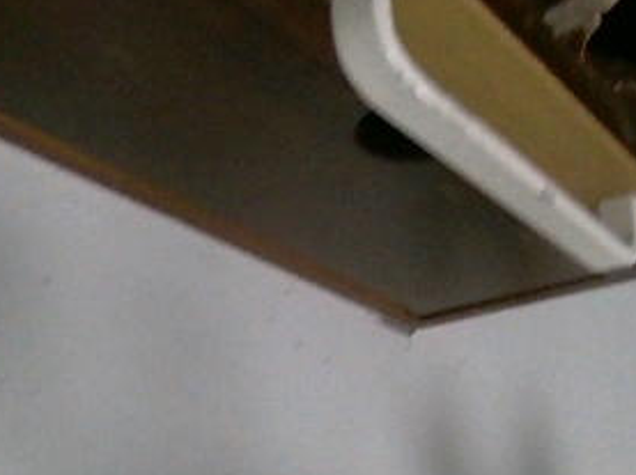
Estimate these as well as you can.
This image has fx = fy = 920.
please estimate depth for the spot at pixel [345, 421] 0.434 meters
ok so the spot at pixel [136, 384] and the spot at pixel [44, 28], which one is further away from the camera in this shot the spot at pixel [136, 384]
Tell me if the spot at pixel [40, 320] is beyond 0.6 meters from the camera. (Y/N) N
Which is further off, the spot at pixel [83, 246] or the spot at pixel [556, 33]? the spot at pixel [83, 246]
What's the distance from my viewpoint to the spot at pixel [187, 118]? 0.299 meters
Determine the distance from the spot at pixel [83, 246] to the spot at pixel [187, 118]. 0.071 meters
Please compute the straight-line distance between the spot at pixel [44, 28] and the spot at pixel [136, 384]. 0.142 meters
Estimate, in the real 3D scene, the distance from the spot at pixel [345, 421] to the spot at pixel [556, 33]. 0.234 meters
